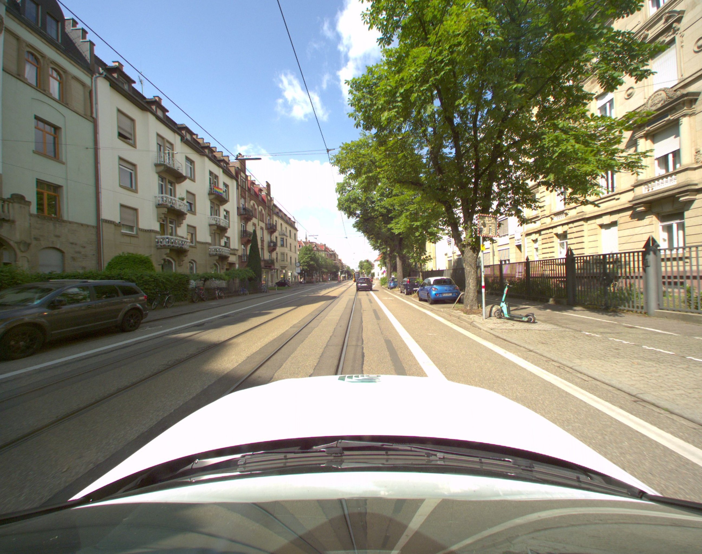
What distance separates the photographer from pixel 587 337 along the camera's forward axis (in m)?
6.00

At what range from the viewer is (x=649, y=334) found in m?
5.92

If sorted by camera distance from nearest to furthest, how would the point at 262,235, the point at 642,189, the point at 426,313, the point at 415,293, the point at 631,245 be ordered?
the point at 426,313 → the point at 642,189 → the point at 631,245 → the point at 415,293 → the point at 262,235

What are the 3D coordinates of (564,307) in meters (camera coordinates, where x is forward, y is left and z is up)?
(10.29, -8.16, -1.23)

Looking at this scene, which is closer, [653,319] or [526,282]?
[653,319]

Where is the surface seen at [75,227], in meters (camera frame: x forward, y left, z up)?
(16.20, 17.30, 2.93)

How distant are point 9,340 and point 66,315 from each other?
118 cm

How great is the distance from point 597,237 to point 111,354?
899 inches

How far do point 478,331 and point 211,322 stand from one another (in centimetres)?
944

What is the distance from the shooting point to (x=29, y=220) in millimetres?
12375

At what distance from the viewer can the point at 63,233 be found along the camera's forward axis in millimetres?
15547

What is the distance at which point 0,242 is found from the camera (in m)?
12.1

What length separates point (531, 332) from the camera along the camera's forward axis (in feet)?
22.5

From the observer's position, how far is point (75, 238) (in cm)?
1623

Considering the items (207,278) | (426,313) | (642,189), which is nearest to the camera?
(426,313)

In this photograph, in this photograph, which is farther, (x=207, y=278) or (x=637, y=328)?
(x=207, y=278)

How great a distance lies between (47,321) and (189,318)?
513cm

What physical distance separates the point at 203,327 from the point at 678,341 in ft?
39.9

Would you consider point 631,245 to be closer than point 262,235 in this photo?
Yes

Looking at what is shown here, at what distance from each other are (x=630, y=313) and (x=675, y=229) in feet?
26.5

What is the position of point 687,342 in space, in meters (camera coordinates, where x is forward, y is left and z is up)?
(5.21, -6.58, -1.30)

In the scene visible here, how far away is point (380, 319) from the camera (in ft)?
31.1

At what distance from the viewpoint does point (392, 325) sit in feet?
26.3
